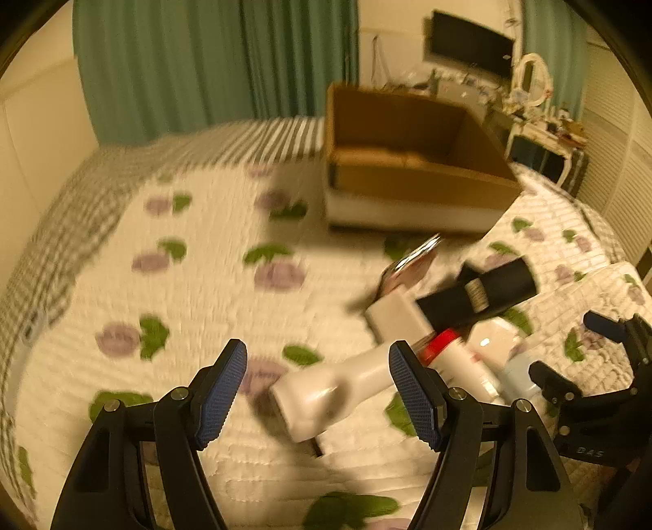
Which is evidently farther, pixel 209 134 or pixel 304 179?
pixel 209 134

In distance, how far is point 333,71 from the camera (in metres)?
1.53

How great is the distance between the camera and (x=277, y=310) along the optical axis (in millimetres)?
216

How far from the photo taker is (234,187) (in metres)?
0.32

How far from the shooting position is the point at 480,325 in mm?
191

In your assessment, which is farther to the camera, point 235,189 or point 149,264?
point 235,189

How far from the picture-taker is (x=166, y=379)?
0.522 feet

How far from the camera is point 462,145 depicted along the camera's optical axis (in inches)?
12.05

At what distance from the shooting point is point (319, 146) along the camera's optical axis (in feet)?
1.21

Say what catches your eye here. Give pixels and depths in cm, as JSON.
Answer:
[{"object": "quilt", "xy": [203, 285], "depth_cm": 22.0}, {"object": "black box", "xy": [481, 292], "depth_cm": 18.6}, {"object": "white box", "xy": [397, 316], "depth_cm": 20.0}, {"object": "tilted shiny packet", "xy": [412, 265], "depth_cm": 20.1}]

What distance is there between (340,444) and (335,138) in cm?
38.2

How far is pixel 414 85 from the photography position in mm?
1206

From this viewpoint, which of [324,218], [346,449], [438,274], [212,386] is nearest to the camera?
[212,386]

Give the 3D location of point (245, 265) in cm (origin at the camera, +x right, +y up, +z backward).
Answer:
(-7.0, 1.3, -24.4)

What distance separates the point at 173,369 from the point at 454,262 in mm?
306

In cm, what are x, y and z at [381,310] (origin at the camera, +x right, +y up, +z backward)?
(5.6, -2.7, -20.9)

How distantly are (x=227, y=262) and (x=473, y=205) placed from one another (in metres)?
0.26

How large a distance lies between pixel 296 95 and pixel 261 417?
2.29 metres
